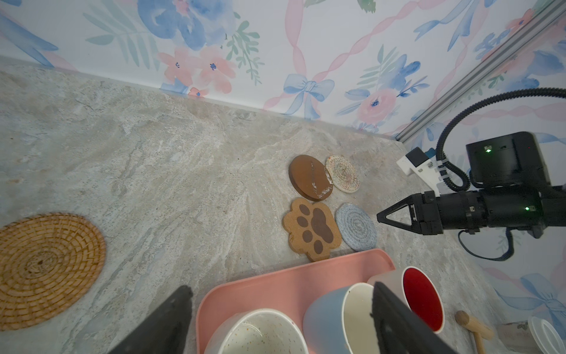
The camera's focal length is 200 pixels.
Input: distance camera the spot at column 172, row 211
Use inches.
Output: Close to 11.2 inches.
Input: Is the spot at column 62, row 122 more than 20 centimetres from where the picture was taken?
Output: yes
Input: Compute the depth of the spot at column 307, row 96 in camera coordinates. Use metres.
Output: The camera is 0.527 metres from the spot at column 307, row 96.
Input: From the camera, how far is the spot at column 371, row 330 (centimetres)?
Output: 24.9 centimetres, roughly.
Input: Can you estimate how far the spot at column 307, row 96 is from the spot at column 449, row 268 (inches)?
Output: Around 21.4 inches.
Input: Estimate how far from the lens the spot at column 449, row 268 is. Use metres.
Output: It's 0.497 metres away.
